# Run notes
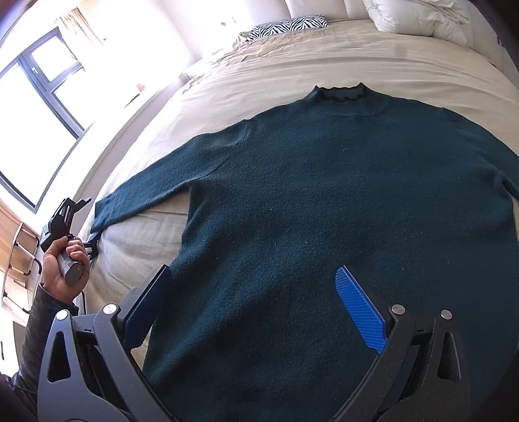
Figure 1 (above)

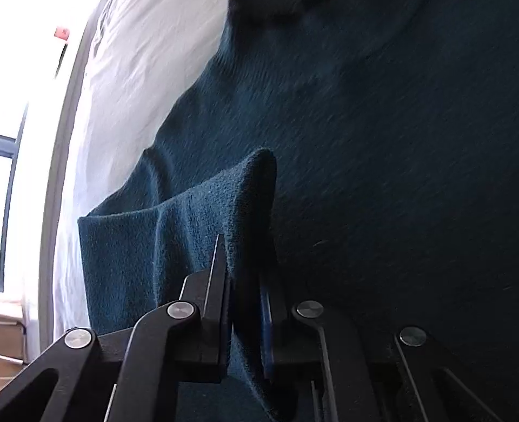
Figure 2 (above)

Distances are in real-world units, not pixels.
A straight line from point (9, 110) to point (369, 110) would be 2.861 meters long.
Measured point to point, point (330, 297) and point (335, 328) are 0.057 meters apart.
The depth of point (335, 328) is 0.076 meters.
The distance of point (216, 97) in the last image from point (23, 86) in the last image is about 2.756 meters.
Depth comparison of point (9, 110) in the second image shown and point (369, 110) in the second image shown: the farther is point (9, 110) in the second image shown.
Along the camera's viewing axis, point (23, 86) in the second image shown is 2.030 meters out.
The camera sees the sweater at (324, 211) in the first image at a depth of 0.188 meters.
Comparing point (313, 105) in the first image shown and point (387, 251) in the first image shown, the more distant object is point (313, 105) in the first image shown.
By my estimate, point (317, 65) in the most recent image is 0.142 meters from the camera.
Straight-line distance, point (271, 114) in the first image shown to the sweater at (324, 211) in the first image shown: 0.197 meters.
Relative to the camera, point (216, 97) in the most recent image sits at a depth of 0.194 meters.
